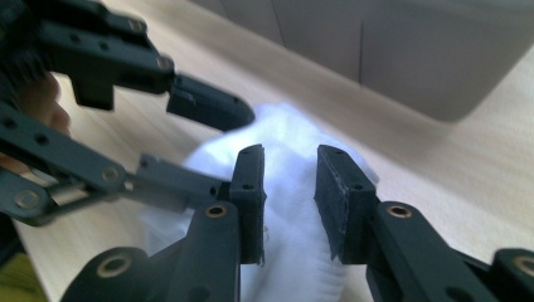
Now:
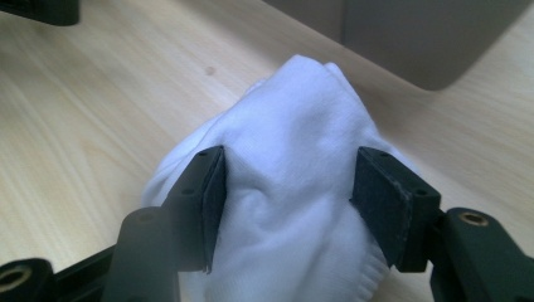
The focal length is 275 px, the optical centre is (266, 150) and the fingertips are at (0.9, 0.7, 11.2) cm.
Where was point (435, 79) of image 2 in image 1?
[449, 112]
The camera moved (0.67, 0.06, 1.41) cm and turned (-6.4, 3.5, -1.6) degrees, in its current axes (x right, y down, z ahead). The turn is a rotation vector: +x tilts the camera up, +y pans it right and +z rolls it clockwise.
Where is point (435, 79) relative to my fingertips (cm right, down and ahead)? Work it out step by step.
In image 1: (449, 112)
Lens distortion: small
Corrected for the turn = (449, 112) rotated by (6.4, -3.5, 1.6) degrees = (430, 87)
Parallax in y = 87 - 79 = 8 px, too small to triangulate
Depth ≈ 12.0 cm
Right of the camera = (x - centre x) * depth / focal length = (435 - 266) * 12.0 / 275 = 7.4 cm
Down from the camera = (y - centre y) * depth / focal length = (79 - 150) * 12.0 / 275 = -3.1 cm
From the fingertips = (right, down, depth) - fingertips = (7.4, -3.1, 12.0) - (0.9, 0.7, 11.2) = (6.5, -3.8, 0.8) cm
Is that point where the fingertips would close? no
